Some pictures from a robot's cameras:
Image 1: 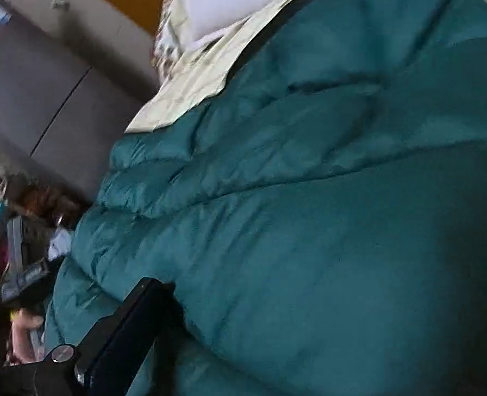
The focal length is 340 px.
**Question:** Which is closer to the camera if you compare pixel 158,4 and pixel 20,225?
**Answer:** pixel 20,225

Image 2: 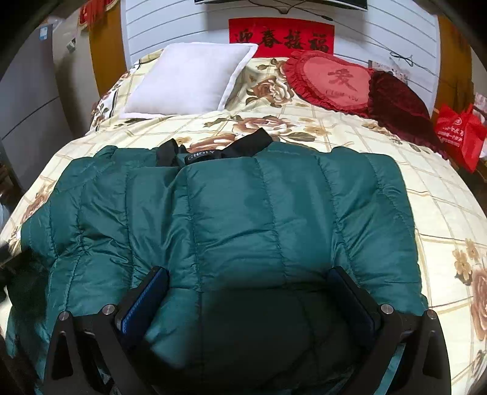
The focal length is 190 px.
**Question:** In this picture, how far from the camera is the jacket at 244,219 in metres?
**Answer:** 0.12

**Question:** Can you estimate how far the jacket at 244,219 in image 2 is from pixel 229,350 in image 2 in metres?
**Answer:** 0.08

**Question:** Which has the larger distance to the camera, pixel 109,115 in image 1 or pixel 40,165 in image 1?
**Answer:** pixel 109,115 in image 1

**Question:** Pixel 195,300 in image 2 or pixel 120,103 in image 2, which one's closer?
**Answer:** pixel 195,300 in image 2

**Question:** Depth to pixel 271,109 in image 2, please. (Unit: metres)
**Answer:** 0.59

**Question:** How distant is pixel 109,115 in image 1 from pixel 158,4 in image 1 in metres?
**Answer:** 0.60

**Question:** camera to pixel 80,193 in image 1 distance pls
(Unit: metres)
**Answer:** 1.45

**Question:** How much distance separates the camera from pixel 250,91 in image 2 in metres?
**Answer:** 0.63

